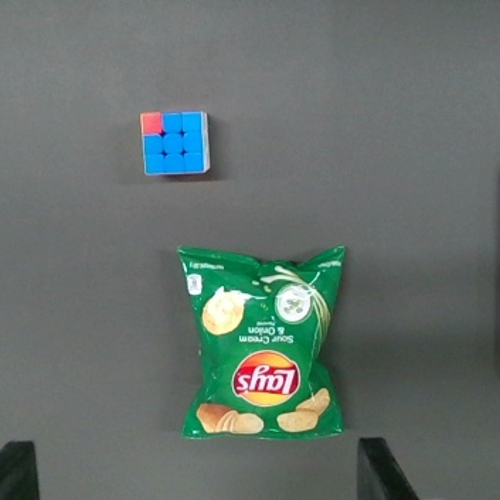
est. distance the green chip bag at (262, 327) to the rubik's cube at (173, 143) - 7.6 in
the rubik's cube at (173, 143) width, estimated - 2.3 in
